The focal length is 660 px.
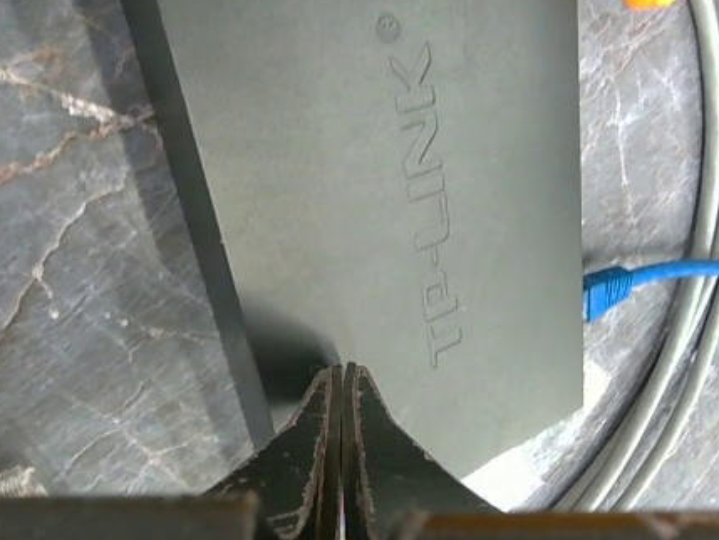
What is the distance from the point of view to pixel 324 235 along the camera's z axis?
0.142 metres

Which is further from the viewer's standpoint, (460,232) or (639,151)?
(639,151)

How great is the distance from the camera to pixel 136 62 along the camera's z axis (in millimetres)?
136

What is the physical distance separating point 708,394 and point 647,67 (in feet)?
0.533

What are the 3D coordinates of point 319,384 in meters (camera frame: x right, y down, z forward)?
(-0.008, 0.023, 0.133)

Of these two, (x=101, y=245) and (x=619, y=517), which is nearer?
(x=619, y=517)

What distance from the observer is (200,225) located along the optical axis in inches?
5.49

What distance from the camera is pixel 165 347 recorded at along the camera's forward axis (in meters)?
0.156

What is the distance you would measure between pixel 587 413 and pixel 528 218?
0.117 m

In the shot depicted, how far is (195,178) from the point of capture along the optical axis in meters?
0.131

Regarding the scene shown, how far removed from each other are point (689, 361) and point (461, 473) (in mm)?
148

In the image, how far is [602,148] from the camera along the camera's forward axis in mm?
216

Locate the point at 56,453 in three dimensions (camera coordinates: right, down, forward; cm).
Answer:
(-7.1, 4.3, 14.9)

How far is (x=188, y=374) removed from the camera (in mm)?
161

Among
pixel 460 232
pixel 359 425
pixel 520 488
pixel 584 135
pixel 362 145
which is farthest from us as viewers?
pixel 520 488

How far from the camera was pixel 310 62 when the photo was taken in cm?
13.0

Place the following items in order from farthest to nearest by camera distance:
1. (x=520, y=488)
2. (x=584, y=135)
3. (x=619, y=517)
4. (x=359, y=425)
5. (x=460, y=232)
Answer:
(x=520, y=488) > (x=584, y=135) > (x=460, y=232) > (x=359, y=425) > (x=619, y=517)

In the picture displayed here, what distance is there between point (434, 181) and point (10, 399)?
10.6 centimetres

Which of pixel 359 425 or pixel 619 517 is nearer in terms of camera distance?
pixel 619 517

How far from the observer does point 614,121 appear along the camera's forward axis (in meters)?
0.215

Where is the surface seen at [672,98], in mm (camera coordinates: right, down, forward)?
(107, -58, 227)

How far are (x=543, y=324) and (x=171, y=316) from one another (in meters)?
0.102

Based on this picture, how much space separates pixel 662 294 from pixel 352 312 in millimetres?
160
